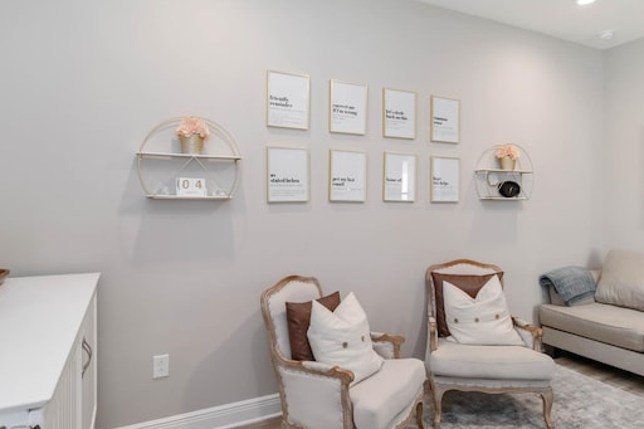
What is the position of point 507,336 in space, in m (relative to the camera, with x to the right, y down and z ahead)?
(1.22, 0.80, 2.75)

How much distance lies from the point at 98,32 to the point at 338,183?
63.6 inches

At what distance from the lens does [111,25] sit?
7.35ft

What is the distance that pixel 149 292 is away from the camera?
2.35 m

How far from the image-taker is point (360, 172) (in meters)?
2.91

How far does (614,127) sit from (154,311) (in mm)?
4352

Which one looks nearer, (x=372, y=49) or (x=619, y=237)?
(x=372, y=49)

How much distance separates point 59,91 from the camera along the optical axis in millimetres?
2152

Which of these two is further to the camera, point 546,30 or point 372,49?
point 546,30

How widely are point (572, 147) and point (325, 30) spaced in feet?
8.86

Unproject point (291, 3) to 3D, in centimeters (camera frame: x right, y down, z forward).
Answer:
(-20, -136, 266)

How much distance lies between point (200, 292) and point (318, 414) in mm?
960

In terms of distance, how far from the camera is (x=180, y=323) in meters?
2.42

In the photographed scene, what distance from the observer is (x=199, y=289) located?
247 centimetres

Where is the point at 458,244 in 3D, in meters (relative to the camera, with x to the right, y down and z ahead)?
(1.09, 0.24, 3.33)

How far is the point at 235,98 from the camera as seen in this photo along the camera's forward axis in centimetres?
252

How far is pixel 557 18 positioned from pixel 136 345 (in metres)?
3.90

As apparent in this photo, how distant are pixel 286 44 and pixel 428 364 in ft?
7.40

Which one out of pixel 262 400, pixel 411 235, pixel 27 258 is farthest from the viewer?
pixel 411 235

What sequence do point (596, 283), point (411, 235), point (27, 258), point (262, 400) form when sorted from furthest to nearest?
point (596, 283) > point (411, 235) > point (262, 400) > point (27, 258)

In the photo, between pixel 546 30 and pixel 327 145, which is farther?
pixel 546 30

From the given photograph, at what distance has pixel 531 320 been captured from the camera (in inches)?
147

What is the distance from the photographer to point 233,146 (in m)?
2.52
